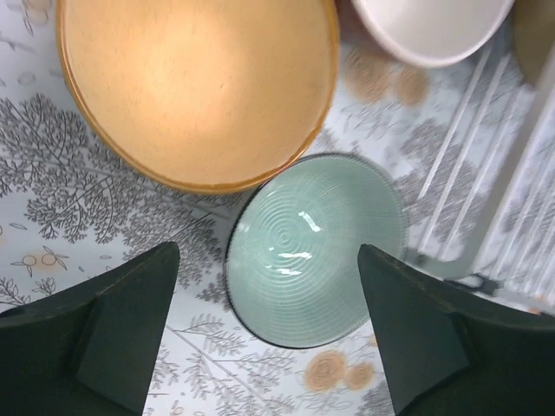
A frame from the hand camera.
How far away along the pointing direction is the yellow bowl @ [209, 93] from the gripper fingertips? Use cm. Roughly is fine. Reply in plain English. 9 cm or so.
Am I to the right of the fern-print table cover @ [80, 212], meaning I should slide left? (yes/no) yes
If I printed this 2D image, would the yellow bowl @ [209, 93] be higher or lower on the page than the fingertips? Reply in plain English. The yellow bowl @ [209, 93] is higher in the 2D image.
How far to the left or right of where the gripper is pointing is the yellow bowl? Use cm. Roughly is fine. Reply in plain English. I'd say 3 cm to the left.
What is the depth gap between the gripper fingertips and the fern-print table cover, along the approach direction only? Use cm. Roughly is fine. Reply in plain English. Roughly 4 cm ahead of the tips.
